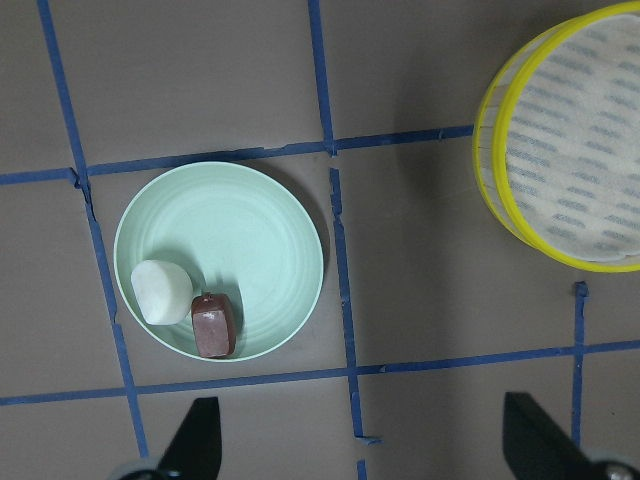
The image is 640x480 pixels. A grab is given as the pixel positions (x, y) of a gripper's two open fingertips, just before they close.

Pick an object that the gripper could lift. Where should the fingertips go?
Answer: [[141, 327], [179, 281]]

